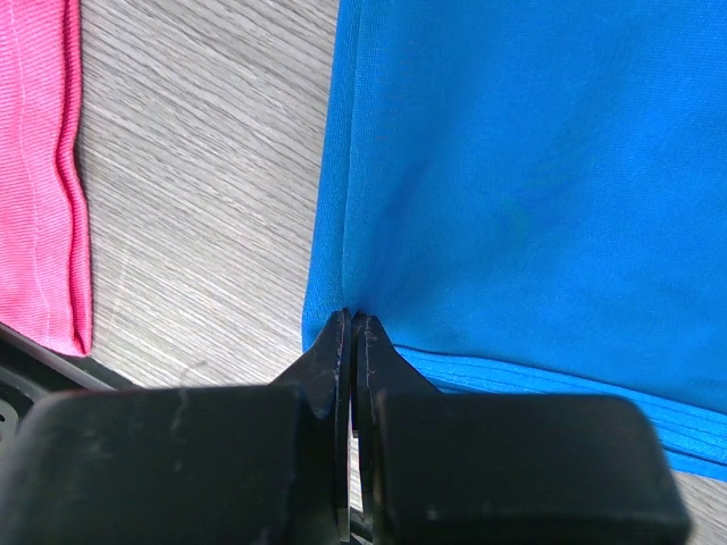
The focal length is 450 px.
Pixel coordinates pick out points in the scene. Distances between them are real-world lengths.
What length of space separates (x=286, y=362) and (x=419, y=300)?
0.07 meters

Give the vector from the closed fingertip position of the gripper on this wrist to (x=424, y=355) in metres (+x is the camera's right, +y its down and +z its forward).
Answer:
(0.025, 0.013, 0.017)

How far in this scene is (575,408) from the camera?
0.03m

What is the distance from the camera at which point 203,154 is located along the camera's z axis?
0.501ft

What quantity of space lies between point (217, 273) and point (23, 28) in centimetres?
9.8

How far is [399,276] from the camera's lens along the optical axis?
0.15 metres

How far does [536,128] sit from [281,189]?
0.271 feet

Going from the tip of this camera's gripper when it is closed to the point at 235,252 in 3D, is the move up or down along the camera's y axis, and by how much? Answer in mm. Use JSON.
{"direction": "up", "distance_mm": 25}

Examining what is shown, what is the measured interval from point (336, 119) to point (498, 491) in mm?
123

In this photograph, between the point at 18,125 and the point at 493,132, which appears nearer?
the point at 493,132

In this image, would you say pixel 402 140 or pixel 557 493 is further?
pixel 402 140

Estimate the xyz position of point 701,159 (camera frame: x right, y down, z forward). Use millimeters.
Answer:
(92, -31, 120)

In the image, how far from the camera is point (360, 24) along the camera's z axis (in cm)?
12.2

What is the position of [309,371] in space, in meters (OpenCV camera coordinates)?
(-0.012, 0.021, 0.093)

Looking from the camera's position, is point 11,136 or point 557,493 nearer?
point 557,493

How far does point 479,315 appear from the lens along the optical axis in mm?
157

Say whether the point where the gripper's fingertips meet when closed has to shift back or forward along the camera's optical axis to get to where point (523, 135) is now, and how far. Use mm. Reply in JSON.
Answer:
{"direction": "back", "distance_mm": 21}

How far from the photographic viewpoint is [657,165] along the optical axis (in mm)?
124

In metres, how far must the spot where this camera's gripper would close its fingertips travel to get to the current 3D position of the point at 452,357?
0.04

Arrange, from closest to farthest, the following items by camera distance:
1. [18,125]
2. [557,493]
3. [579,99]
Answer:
[557,493] → [579,99] → [18,125]

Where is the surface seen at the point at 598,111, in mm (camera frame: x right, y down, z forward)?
(64, -44, 121)

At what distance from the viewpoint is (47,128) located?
0.15 m

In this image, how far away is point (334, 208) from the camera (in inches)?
5.76

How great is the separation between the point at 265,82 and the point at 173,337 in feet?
0.39

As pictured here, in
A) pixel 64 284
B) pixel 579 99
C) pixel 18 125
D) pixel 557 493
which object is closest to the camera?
pixel 557 493

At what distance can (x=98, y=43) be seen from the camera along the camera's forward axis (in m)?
0.14

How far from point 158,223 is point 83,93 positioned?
1.96 inches
